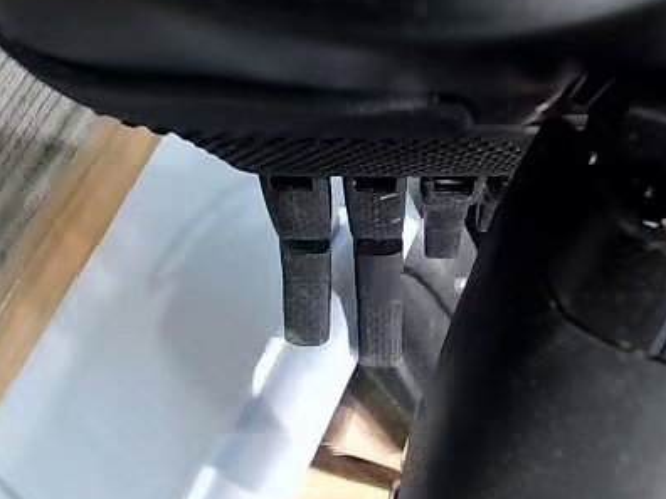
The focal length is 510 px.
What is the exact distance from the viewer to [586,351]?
0.190 ft

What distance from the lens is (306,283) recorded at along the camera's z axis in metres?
0.15

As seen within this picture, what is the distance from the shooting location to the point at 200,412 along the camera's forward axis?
212mm

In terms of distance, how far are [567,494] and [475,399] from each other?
0.02 m

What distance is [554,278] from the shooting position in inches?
2.31

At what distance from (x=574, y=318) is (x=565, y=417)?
0.048 ft

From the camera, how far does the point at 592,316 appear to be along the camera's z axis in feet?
0.18

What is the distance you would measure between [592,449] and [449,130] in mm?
47

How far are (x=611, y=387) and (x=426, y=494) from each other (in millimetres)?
39

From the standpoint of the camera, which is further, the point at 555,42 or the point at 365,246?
the point at 365,246

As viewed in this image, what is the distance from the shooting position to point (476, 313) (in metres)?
0.07

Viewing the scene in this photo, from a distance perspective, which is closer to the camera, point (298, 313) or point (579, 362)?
point (579, 362)

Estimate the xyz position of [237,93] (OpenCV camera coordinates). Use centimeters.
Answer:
(-1.1, -1.8, 6.3)

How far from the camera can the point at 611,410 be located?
59mm

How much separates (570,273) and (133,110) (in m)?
0.06

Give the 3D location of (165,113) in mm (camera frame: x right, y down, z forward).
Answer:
(-20, -16, 68)

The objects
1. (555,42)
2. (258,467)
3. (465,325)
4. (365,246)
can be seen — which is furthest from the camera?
(258,467)

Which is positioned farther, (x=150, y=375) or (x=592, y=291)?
(x=150, y=375)

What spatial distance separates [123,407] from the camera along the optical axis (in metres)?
0.26

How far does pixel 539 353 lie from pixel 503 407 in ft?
0.04

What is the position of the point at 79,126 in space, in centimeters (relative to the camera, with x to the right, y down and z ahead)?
(-28.6, -14.1, 66.4)

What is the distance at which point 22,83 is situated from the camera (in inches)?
24.99

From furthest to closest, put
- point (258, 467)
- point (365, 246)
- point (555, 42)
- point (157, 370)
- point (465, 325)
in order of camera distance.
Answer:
point (157, 370), point (258, 467), point (365, 246), point (465, 325), point (555, 42)
